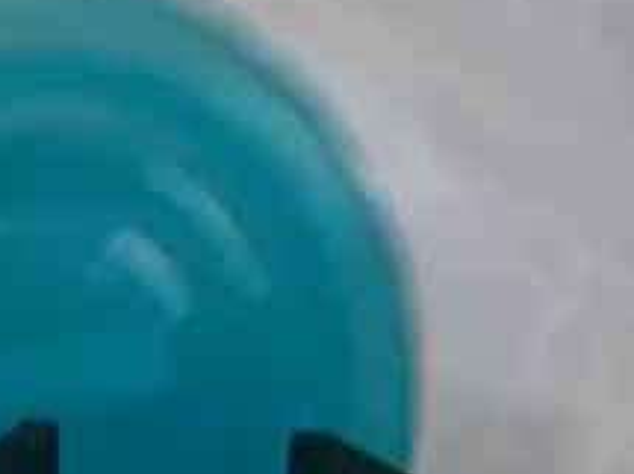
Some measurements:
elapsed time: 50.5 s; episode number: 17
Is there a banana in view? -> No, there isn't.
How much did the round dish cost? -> I can't tell its price from a photo.
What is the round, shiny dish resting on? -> A pale grey-white surface.
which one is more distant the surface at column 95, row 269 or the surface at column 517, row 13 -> The surface at column 517, row 13.
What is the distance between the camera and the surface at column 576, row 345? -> 171 mm.
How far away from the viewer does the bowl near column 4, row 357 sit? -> 151 mm.
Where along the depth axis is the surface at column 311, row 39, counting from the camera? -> 174 mm.
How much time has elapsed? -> The elapsed time is 50.5 s.
